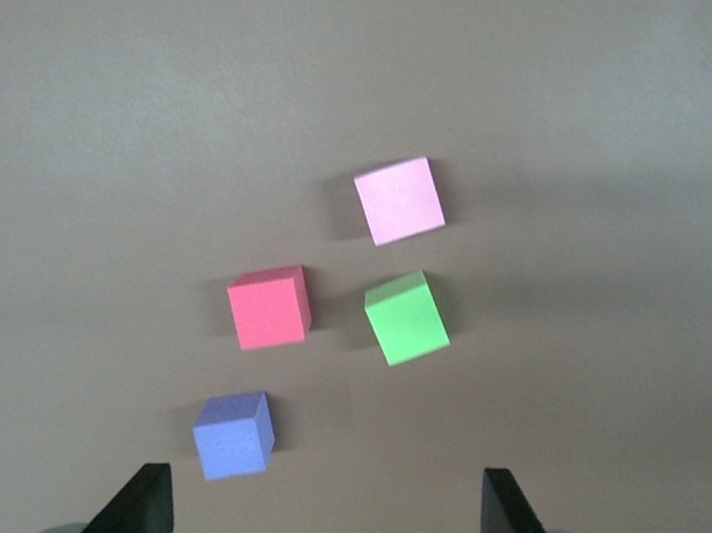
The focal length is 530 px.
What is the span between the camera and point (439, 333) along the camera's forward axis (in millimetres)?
477

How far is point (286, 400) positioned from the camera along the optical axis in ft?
1.826

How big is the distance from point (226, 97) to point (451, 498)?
482mm

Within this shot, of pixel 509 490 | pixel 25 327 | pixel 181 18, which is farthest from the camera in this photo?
pixel 25 327

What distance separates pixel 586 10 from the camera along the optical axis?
0.477 meters

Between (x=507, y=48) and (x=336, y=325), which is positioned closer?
(x=507, y=48)

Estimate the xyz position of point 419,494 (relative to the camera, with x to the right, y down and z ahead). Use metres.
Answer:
(0.072, 0.257, 0.579)

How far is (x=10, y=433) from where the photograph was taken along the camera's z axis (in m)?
0.564

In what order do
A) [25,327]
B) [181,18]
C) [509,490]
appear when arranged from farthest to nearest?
1. [25,327]
2. [181,18]
3. [509,490]

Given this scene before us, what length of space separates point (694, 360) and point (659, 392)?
0.048m

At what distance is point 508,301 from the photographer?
53.2 cm

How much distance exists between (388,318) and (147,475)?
0.347m

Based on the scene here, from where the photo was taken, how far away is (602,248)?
20.49 inches

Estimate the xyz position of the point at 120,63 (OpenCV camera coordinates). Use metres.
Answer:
(-0.213, -0.184, 0.488)

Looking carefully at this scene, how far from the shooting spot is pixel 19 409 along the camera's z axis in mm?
559

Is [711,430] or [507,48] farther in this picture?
[711,430]

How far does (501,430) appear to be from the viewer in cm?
56.2

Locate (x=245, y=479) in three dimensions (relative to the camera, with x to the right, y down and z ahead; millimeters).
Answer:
(-123, 238, 576)

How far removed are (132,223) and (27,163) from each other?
4.33 inches

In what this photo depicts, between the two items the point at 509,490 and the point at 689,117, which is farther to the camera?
the point at 689,117

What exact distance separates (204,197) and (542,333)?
0.365m

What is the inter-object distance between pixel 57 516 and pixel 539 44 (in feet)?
2.325

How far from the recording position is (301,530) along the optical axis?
589 mm
